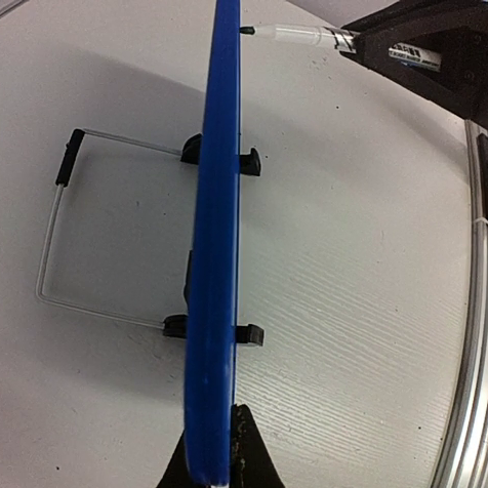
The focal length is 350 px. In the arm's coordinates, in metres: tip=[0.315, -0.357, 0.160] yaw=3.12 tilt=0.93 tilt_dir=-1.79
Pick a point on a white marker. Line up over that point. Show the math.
White marker: at (331, 38)
Going straight down, the gripper lands at: (170, 404)
Gap right in the picture ≈ 0.038 m
Gap up in the picture ≈ 0.142 m
Picture right, in the arm's axes = (cos(yaw), sin(yaw)) = (cos(3.12), sin(3.12)) = (-1.000, 0.022)
Picture up, in the arm's axes = (-sin(yaw), cos(yaw)) = (-0.022, -1.000)
Move = gap right * picture right + gap up * picture up = 0.038 * (-1.000, 0.022) + 0.142 * (-0.022, -1.000) = (-0.041, -0.141) m
Goal = tip + move = (0.315, -0.357) + (-0.041, -0.141) = (0.274, -0.498) m
Length of the move = sqrt((-0.041)^2 + (-0.141)^2) = 0.147 m
Lined up to begin with (within 0.02 m)? 0.147 >= 0.02, so no
